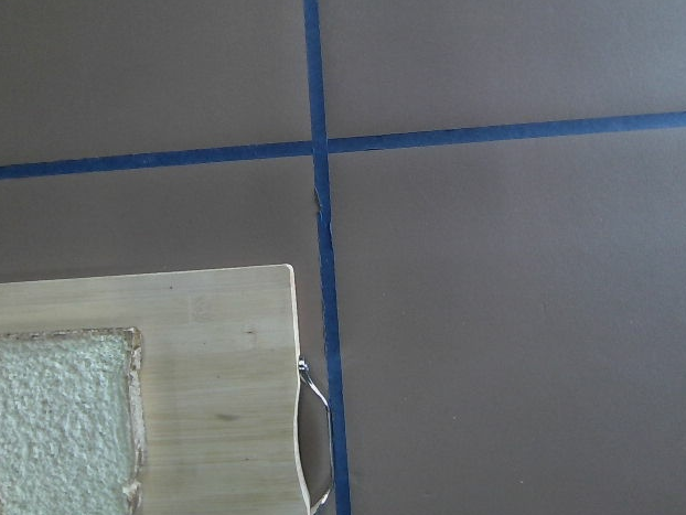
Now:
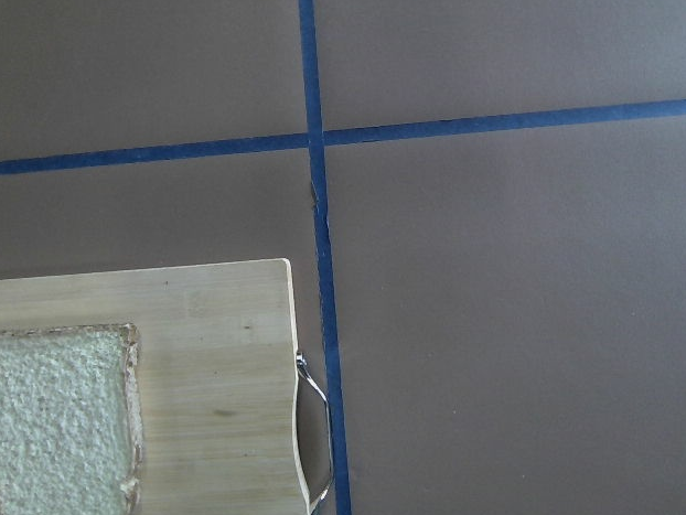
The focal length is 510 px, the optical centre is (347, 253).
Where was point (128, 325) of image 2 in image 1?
[132, 329]
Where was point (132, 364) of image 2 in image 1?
[136, 368]
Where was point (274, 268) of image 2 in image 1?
[277, 274]
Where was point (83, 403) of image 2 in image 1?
[86, 406]
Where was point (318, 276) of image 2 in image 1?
[320, 282]
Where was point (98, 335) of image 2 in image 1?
[102, 339]
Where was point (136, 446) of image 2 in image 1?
[138, 449]
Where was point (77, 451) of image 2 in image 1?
[80, 454]
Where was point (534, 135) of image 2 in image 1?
[535, 145]
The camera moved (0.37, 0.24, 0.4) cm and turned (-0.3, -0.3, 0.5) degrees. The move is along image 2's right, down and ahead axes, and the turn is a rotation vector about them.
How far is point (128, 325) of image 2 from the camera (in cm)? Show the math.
Match in image 1: (132, 329)
Lens distortion: small
With the camera's turn undone = (132, 329) rotated by (0.3, 0.3, -0.5) degrees = (136, 328)
Shift in x = 136 - 128 = 8 px, too small to triangulate
Estimated depth ≈ 33.7 cm
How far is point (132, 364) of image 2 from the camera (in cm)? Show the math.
Match in image 1: (136, 368)
Lens distortion: small
With the camera's turn undone = (136, 368) rotated by (0.3, 0.3, -0.5) degrees = (140, 367)
Shift in x = 140 - 132 = 8 px, too small to triangulate
Estimated depth ≈ 33.9 cm
